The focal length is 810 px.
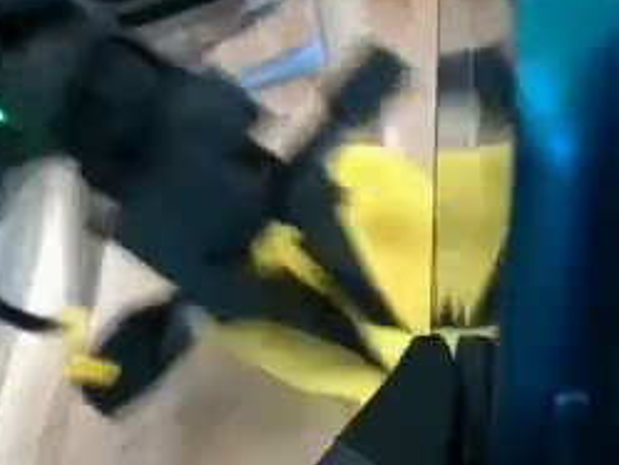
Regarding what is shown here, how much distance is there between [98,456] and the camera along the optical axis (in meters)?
0.374

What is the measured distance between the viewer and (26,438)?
1.312 feet

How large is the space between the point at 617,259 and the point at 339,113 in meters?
0.285

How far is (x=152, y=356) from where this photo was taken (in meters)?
0.334

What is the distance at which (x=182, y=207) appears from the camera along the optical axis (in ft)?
0.985

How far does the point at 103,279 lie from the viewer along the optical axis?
47.5 cm

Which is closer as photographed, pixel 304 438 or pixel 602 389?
pixel 602 389

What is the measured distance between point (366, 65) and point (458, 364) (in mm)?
237

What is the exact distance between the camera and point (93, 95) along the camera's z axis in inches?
11.08

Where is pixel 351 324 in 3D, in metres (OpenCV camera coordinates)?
(0.018, 0.037, 0.322)

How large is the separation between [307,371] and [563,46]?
11.49 inches

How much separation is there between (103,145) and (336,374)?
0.409 ft

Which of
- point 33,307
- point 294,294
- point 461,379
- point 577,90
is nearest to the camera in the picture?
point 577,90

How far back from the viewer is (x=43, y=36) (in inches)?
11.35

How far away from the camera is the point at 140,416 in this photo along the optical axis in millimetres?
384

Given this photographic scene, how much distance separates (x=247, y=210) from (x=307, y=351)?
0.063 m

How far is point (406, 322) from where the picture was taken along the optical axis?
34.3cm

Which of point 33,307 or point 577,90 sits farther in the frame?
point 33,307

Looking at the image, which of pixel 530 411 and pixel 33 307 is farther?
pixel 33 307

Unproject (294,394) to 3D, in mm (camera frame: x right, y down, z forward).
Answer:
(-5, 71, 359)

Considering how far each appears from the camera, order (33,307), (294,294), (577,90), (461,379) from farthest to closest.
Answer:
(33,307) > (294,294) > (461,379) > (577,90)

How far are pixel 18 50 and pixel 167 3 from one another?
1.540 ft

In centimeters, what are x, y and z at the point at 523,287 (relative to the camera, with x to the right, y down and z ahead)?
(1.4, 0.4, 5.0)
